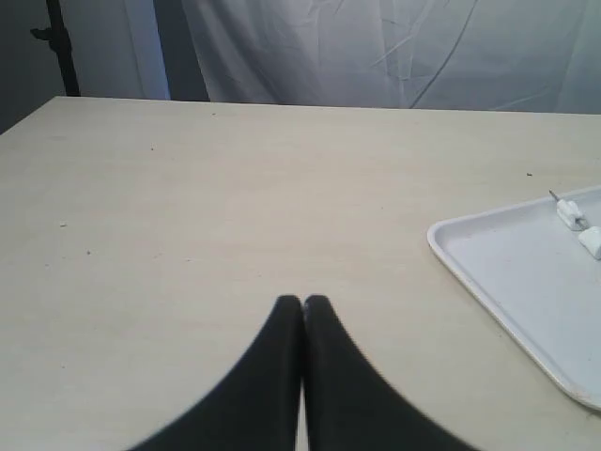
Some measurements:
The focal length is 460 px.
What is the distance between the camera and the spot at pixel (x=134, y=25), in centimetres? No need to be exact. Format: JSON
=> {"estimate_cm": 85}
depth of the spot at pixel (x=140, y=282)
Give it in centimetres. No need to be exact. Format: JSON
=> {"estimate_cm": 37}
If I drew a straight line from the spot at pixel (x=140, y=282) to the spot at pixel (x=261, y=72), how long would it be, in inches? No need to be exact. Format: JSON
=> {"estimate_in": 22}
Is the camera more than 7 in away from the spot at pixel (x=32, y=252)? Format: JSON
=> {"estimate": true}
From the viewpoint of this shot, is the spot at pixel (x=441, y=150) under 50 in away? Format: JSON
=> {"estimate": true}
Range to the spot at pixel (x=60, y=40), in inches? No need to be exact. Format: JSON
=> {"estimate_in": 27}
